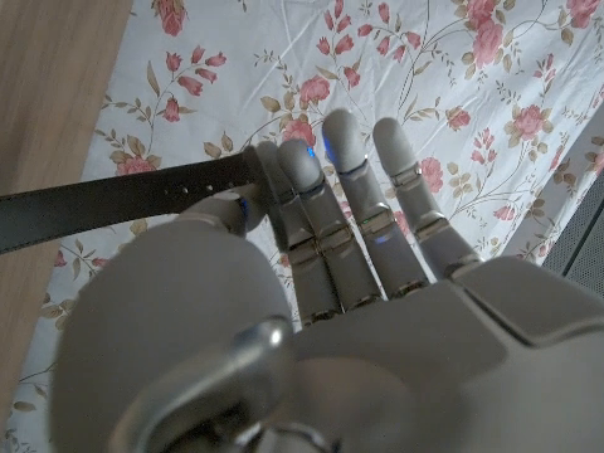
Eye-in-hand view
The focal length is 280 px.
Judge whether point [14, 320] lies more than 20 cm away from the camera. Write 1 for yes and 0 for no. 1
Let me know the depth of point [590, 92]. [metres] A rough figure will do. 0.47 m.
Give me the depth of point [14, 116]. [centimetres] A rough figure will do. 24 cm.
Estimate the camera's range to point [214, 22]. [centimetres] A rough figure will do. 36 cm.
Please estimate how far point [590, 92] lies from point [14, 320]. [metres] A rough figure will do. 0.92 m.
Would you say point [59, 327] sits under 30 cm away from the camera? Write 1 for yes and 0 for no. 0
